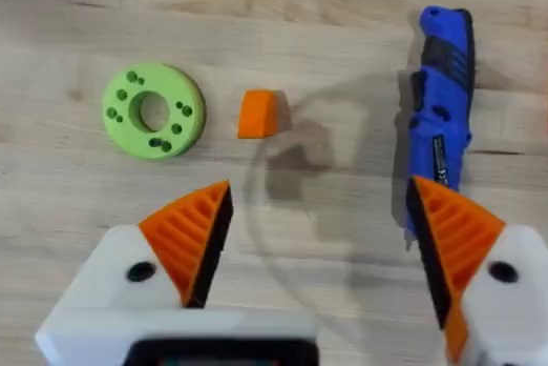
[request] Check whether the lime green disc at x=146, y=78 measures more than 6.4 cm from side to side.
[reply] Yes.
